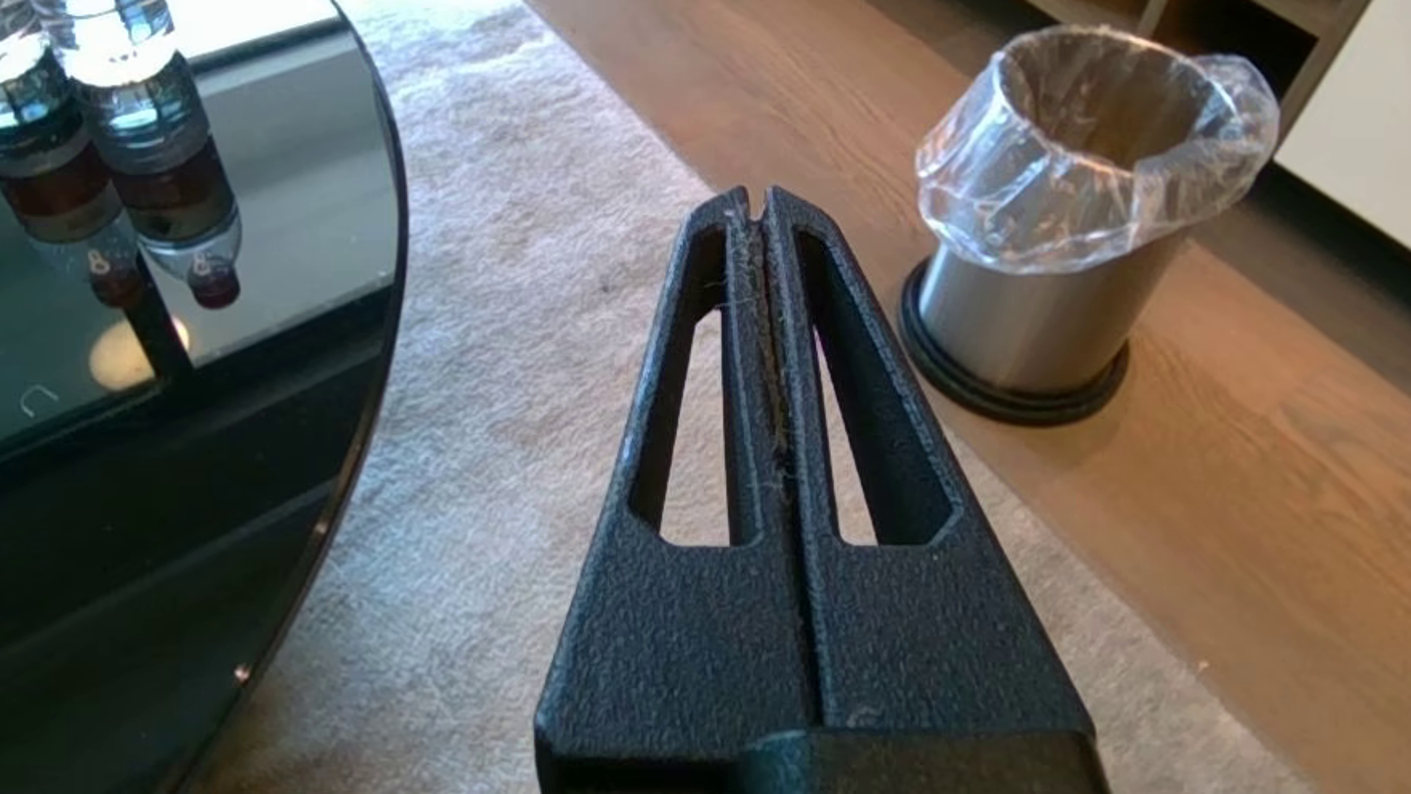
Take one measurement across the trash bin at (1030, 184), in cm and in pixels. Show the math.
Actual span ~ 22.2 cm
Endpoints: (938, 124), (1163, 271)
Span in pixels = sqrt((1163 - 938)**2 + (271 - 124)**2) = 269 px
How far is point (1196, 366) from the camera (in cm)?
106.2
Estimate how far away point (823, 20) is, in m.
1.458
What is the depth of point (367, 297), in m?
0.448
